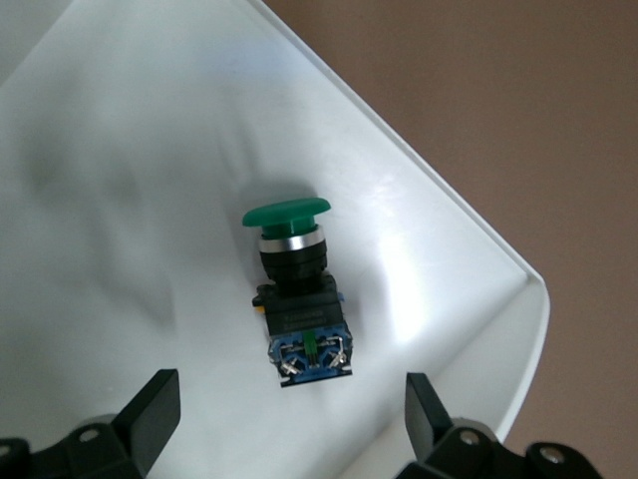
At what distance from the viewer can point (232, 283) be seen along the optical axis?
0.20m

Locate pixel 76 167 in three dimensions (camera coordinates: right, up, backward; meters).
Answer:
(-0.120, 0.036, -0.187)

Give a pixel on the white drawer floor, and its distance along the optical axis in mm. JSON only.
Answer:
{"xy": [150, 150], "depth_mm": 187}

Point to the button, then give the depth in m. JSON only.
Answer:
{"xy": [294, 289], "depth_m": 0.172}

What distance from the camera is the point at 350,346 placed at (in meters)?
0.17

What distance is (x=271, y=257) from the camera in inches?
6.72

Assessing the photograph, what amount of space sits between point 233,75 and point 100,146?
0.07m

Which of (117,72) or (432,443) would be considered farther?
(117,72)

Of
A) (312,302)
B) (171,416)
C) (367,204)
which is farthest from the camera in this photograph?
(367,204)

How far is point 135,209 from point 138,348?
7.2cm

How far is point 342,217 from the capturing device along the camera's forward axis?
194 mm

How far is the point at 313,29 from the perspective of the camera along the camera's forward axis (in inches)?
9.76

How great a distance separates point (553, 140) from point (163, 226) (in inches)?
10.05

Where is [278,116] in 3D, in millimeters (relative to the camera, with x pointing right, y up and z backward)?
(-21, 60, -186)

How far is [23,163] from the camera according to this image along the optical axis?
0.19 m

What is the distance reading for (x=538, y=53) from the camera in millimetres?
254

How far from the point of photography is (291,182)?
0.625 feet

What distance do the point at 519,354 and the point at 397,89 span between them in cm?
17.7

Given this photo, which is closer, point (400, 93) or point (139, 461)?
point (139, 461)
